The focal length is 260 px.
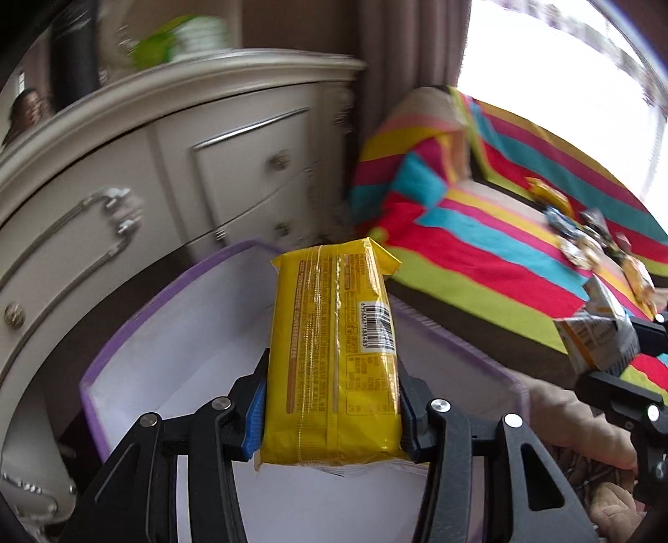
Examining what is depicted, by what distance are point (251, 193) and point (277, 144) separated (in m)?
0.076

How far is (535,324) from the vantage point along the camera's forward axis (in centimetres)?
20.5

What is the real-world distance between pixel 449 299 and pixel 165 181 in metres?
0.305

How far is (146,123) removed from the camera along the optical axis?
15.3 cm

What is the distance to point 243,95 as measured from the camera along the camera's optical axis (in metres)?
0.213

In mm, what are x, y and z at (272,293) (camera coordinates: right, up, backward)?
(-73, -9, -324)

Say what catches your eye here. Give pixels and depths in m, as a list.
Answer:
- open purple-rimmed white box (167, 375): 0.233 m
- cream dresser (146, 166): 0.182 m
- yellow biscuit pack (334, 355): 0.093 m

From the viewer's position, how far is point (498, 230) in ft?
1.019

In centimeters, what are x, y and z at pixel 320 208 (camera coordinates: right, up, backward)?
(-1.9, 15.6, -49.8)

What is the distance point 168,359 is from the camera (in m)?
0.230

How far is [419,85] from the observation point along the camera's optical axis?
1.032ft

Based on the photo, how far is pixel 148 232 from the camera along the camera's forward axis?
0.221m

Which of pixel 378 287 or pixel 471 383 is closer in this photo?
pixel 378 287

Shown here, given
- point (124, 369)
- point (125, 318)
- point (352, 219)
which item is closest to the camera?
point (124, 369)

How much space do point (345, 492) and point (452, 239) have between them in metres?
0.299

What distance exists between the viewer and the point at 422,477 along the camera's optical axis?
188 millimetres

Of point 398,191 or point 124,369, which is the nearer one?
point 124,369

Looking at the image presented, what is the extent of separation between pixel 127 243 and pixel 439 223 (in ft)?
1.209
